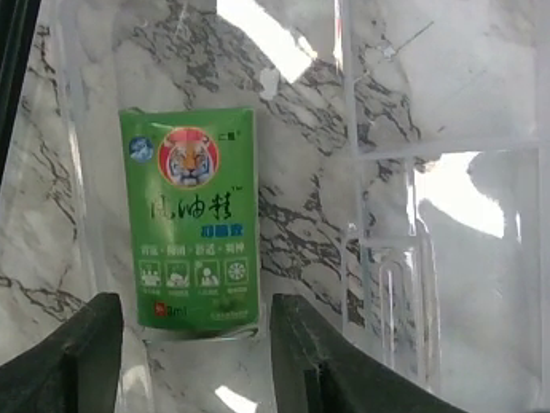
additional distance pixel (547, 287) beyond pixel (311, 335) = 6.2 cm.
additional distance pixel (354, 228) beyond pixel (21, 64) = 6.7 cm.
additional distance pixel (3, 209) beyond pixel (139, 263) = 2.8 cm.
depth reading for pixel (375, 64) = 17.1 cm.
estimated 3D distance, pixel (311, 335) to pixel (354, 228) = 6.9 cm.
